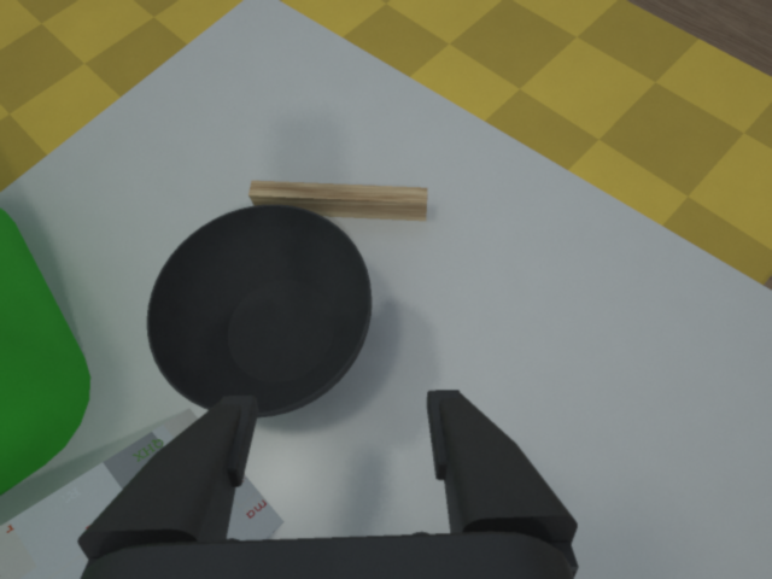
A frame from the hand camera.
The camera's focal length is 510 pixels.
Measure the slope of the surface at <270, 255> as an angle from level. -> 49°
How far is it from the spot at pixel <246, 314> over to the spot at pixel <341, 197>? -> 7.7 centimeters
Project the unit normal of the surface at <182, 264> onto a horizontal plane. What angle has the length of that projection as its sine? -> 80°
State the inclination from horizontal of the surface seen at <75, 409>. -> 90°
